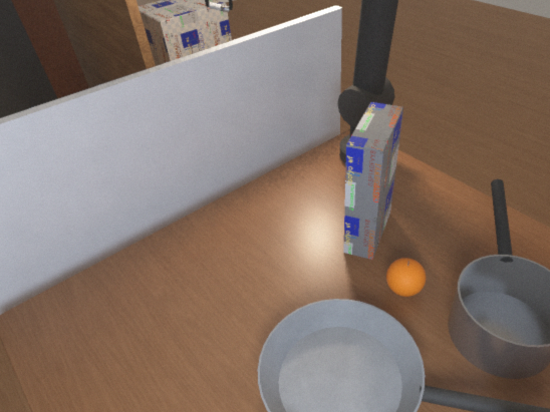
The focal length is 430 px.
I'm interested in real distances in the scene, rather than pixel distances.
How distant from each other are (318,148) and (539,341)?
0.67 metres

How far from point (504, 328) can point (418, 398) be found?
8.61 inches

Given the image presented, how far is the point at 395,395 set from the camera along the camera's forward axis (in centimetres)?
60.8

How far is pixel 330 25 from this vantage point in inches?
41.24

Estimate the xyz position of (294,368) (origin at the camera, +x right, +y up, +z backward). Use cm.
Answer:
(3.0, -25.2, -65.8)

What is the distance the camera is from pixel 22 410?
1655 millimetres

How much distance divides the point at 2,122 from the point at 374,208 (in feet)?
2.01

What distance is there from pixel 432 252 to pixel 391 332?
22.5 cm

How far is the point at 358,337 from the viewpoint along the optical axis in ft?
2.25

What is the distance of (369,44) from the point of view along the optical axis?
860 millimetres

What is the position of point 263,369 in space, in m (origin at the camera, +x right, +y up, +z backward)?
(-0.017, -0.240, -0.627)

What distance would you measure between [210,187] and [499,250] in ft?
2.14

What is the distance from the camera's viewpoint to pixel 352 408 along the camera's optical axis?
0.60 metres

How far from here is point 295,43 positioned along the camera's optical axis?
1008 millimetres

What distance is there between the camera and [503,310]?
2.285 ft

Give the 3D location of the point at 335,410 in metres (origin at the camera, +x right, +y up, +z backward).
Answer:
(0.087, -0.294, -0.602)

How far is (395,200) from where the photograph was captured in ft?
3.08
